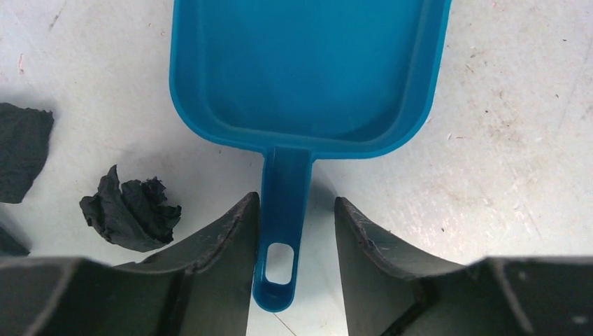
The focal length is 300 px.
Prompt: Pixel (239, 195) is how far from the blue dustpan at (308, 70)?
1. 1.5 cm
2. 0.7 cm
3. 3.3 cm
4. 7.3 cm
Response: 4

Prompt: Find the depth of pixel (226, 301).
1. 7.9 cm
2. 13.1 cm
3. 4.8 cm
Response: 1

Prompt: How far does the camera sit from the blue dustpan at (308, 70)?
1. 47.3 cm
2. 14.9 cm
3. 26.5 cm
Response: 2

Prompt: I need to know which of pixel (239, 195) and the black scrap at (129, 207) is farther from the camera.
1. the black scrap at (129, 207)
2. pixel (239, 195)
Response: 2

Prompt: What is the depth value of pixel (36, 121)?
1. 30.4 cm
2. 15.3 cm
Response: 2

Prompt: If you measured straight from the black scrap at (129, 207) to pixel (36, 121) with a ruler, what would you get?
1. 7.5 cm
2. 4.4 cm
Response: 1

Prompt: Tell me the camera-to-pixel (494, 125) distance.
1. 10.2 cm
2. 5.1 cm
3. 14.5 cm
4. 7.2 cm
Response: 3

